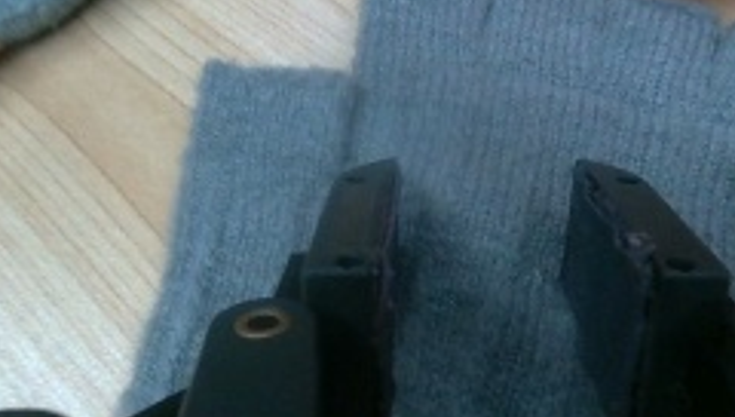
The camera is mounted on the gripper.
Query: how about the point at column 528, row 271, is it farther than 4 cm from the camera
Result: Yes
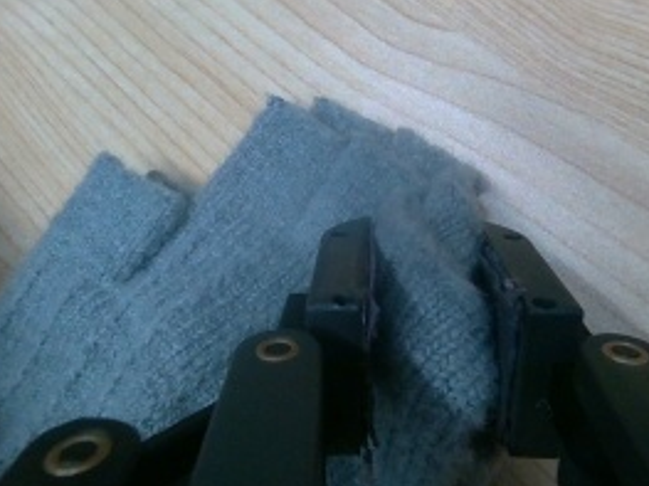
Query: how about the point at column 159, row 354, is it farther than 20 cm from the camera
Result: No
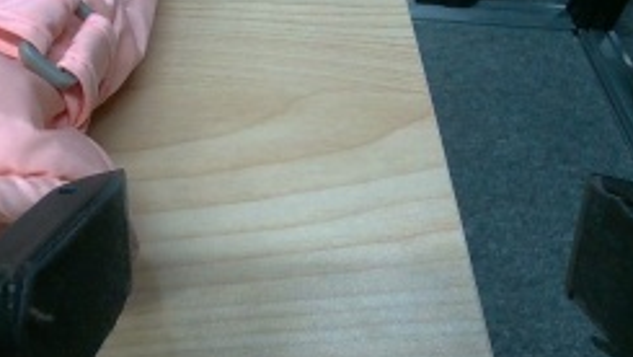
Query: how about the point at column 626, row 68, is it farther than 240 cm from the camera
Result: No
